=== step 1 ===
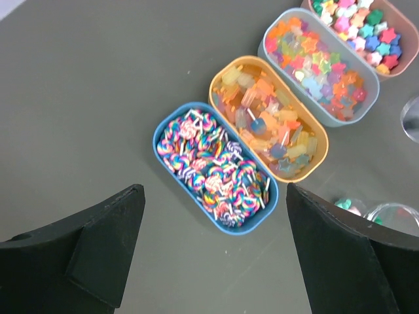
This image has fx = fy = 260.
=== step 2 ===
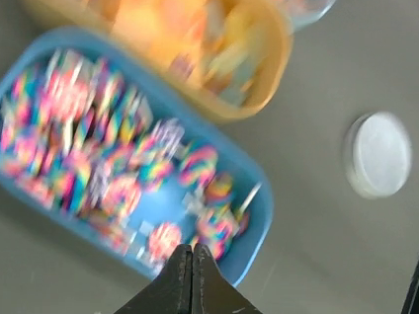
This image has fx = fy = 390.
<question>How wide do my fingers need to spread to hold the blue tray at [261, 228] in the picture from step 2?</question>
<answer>roughly 11.1cm</answer>
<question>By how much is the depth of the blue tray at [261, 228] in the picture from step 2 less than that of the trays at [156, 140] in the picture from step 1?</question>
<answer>7.1cm</answer>
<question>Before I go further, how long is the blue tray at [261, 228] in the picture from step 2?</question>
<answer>roughly 19.1cm</answer>
